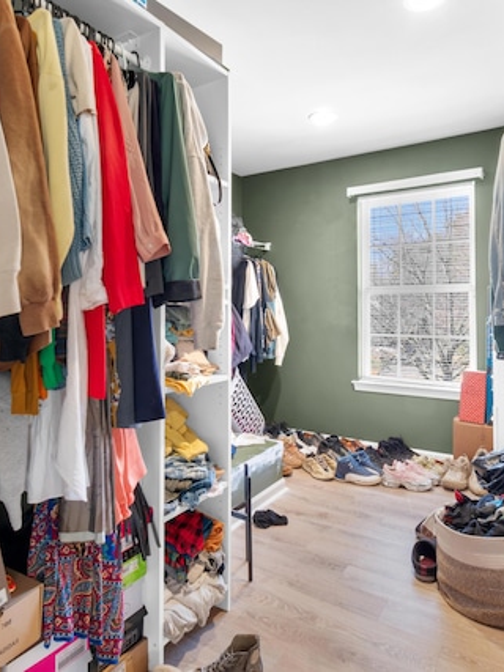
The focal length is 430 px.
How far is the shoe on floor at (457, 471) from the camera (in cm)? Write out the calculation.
Edge pixels: (460, 456), (460, 490)
Physical size parallel to the image plane ~ 23.9 cm
Size in the image = 490 - 456 = 34 px
Distance from the camera = focal length * physical size / size in the image = 430 * 23.9 / 34 = 302.3 cm
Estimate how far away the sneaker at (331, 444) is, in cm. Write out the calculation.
Edge pixels: (317, 450), (348, 450)
Physical size parallel to the image plane ~ 26.0 cm
Size in the image = 348 - 317 = 31 px
Distance from the camera = focal length * physical size / size in the image = 430 * 26.0 / 31 = 360.6 cm
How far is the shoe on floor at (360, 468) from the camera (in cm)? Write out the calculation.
Edge pixels: (335, 473), (380, 473)
Physical size parallel to the image plane ~ 33.6 cm
Size in the image = 380 - 335 = 45 px
Distance from the camera = focal length * physical size / size in the image = 430 * 33.6 / 45 = 321.1 cm
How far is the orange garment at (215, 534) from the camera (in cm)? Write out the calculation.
Edge pixels: (217, 519), (212, 552)
Physical size parallel to the image plane ~ 13.8 cm
Size in the image = sqrt((217 - 212)**2 + (552 - 519)**2) = 33 px
Distance from the camera = focal length * physical size / size in the image = 430 * 13.8 / 33 = 179.8 cm
